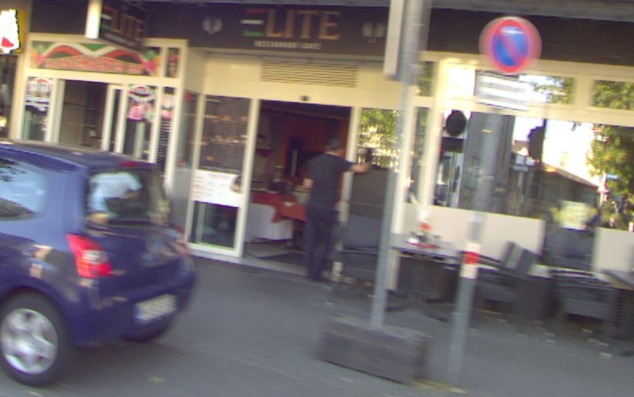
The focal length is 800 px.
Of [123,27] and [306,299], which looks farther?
[123,27]

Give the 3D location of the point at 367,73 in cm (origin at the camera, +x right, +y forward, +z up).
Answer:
(64, 1097, 162)

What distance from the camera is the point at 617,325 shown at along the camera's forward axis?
9.52 metres

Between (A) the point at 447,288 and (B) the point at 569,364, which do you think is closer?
(B) the point at 569,364

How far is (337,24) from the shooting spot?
33.9ft

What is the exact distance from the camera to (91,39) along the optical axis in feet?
32.3

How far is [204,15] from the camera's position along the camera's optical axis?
35.8 feet

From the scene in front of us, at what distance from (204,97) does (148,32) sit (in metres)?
1.25

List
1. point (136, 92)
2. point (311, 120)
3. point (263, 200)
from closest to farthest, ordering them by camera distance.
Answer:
1. point (136, 92)
2. point (263, 200)
3. point (311, 120)

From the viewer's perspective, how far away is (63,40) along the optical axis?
457 inches

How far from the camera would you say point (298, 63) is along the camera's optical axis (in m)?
11.2

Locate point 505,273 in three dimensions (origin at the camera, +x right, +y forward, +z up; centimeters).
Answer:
(206, 953, -80)

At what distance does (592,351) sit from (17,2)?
922cm

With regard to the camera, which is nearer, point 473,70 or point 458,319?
point 458,319

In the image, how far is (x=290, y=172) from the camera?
1731 centimetres

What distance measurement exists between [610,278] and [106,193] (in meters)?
6.66

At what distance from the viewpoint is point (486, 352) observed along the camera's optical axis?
797 cm

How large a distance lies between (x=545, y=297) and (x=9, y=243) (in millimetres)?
6758

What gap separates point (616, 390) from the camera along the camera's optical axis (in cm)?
730

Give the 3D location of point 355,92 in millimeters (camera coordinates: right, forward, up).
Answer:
(476, 11011, 1374)

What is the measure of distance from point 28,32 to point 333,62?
4.78m

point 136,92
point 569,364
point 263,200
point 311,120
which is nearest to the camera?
point 569,364

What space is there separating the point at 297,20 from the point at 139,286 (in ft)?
19.6
